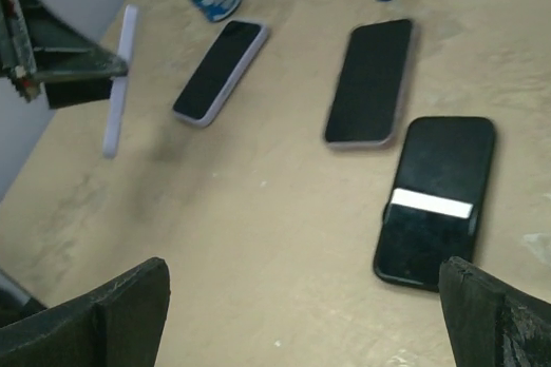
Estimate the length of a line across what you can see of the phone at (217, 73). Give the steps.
True size ≈ 14.9 cm
Edge pixels: (186, 122), (251, 22)
Size in pixels = √((251 - 186)² + (122 - 22)²) = 119 px
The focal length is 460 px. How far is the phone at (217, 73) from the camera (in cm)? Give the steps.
Depth = focal length × true size / size in pixels = 460 × 14.9 / 119 = 57.6 cm
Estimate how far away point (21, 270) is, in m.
0.622
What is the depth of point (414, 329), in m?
0.348
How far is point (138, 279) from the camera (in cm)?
12.2
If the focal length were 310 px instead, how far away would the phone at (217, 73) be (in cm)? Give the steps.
Depth = focal length × true size / size in pixels = 310 × 14.9 / 119 = 38.8 cm
